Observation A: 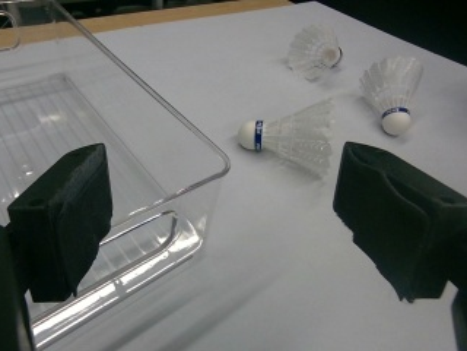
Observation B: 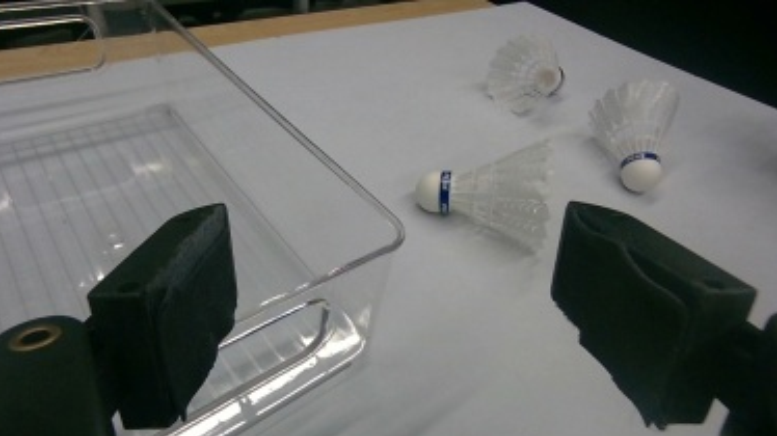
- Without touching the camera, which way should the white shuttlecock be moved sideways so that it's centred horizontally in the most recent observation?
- Left
